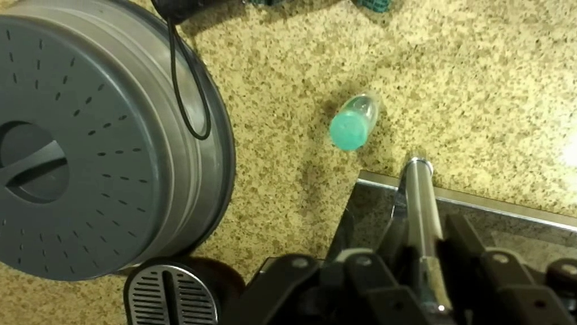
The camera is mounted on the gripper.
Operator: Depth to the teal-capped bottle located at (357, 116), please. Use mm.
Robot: 250 mm.
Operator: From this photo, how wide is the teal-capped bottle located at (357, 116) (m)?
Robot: 0.023 m.
